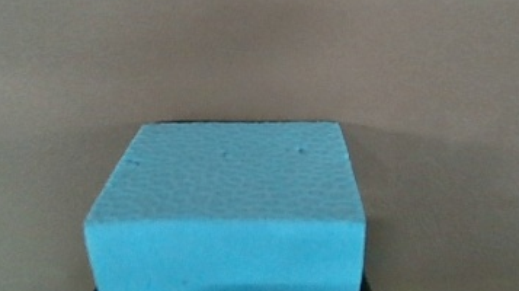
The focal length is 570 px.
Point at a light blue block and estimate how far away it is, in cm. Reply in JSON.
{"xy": [227, 226], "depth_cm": 11.1}
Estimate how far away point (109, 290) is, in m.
0.118
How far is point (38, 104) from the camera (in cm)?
17.2
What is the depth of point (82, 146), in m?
0.177
